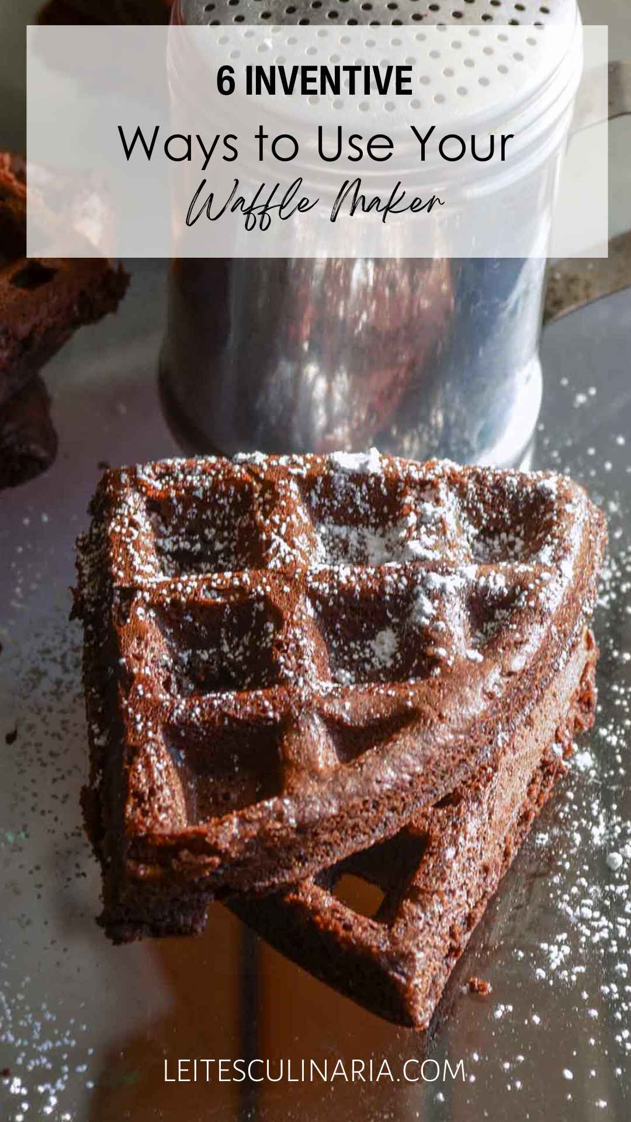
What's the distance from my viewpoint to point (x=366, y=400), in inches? Approx. 16.5 inches
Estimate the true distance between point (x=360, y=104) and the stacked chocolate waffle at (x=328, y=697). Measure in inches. Approx. 4.2 inches
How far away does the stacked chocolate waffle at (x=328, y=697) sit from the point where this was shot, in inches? Approx. 13.6 inches
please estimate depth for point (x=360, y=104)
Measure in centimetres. Approx. 37.8 centimetres
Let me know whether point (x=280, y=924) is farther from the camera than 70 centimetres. No
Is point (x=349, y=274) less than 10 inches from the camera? No
